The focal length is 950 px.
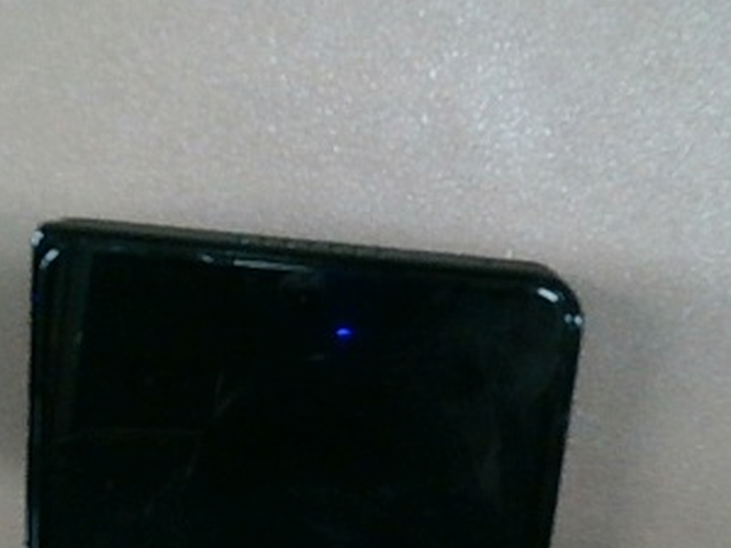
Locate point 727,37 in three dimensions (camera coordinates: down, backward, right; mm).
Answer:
(-30, -128, 47)

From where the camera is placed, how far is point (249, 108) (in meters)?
0.131

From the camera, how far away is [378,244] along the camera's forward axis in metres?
0.131

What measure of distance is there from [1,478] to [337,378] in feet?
0.181

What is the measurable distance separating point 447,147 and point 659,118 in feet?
0.092

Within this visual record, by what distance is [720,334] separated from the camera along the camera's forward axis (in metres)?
0.130

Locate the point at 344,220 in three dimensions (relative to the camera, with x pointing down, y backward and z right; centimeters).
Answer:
(-0.7, -13.1, -0.3)

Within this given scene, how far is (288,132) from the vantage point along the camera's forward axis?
0.131m

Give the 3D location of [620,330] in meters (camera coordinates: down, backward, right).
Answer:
(0.008, -0.131, 0.035)

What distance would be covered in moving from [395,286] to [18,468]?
0.063 m

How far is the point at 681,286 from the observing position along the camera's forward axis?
0.427ft

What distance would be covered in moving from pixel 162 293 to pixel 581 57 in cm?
6.3

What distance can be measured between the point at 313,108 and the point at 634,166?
0.044 meters

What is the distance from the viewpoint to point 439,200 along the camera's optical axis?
0.131 metres

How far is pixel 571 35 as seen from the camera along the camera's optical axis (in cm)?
12.9

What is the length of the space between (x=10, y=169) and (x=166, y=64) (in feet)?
0.087

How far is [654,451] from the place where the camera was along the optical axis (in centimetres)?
13.2

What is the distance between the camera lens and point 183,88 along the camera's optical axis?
0.131 metres
